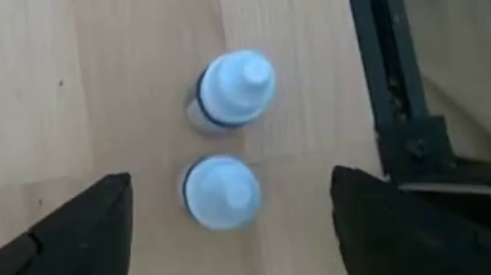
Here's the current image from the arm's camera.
Suppose a bug flipped the camera feed horizontally. Would the black frame rail near (362, 0) then show up to the right or left of the dark block near (484, 198)? right
Starting at the middle of the photo, does the path to the black frame rail near (362, 0) head towards or away from the right border? towards
Camera's-eye view: which sideways move, right or left, would carry the gripper clear of the dark block near (484, 198)? left
